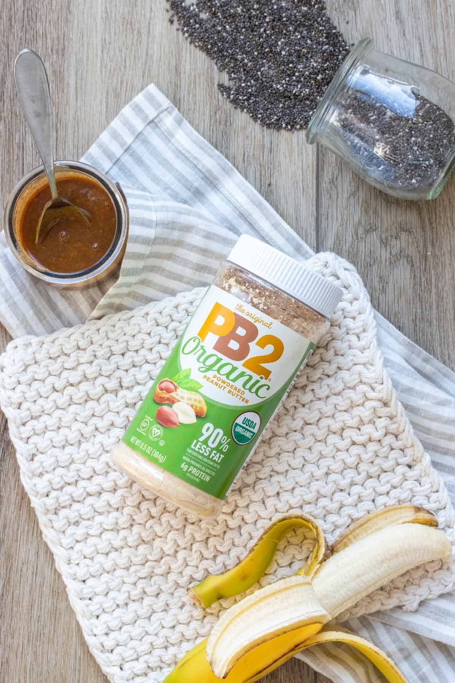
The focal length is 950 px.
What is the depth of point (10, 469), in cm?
61.1
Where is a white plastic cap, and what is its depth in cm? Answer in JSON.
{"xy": [286, 274], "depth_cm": 53.2}
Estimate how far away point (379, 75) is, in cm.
59.3
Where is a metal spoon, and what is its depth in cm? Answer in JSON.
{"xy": [41, 134], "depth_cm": 57.2}
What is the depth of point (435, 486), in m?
0.581
